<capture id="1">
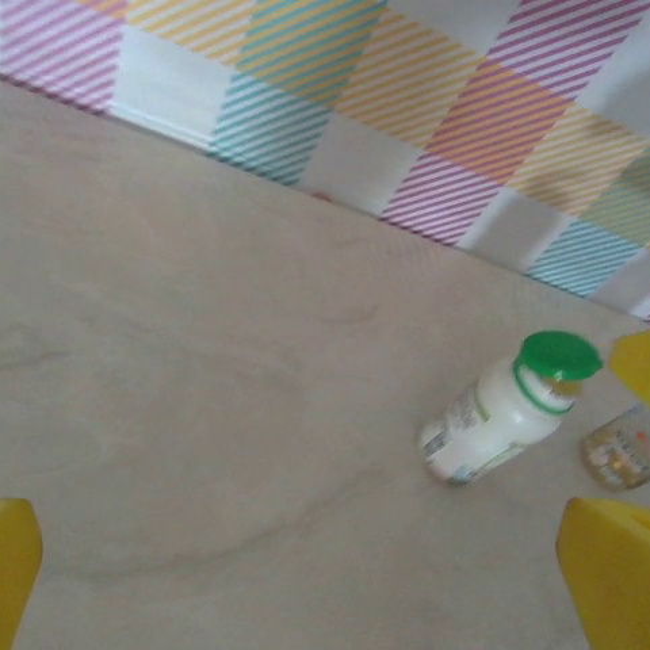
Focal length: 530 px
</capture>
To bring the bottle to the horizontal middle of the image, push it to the left.
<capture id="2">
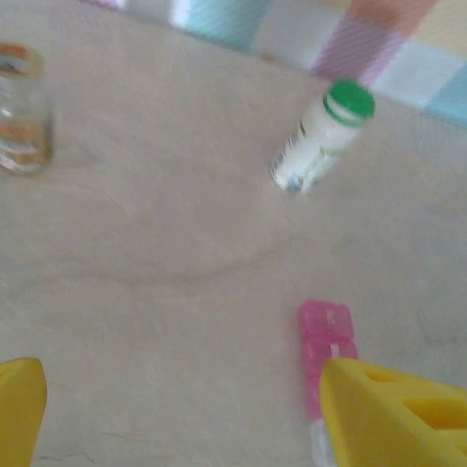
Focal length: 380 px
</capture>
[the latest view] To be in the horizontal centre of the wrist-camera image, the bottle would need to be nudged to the left.
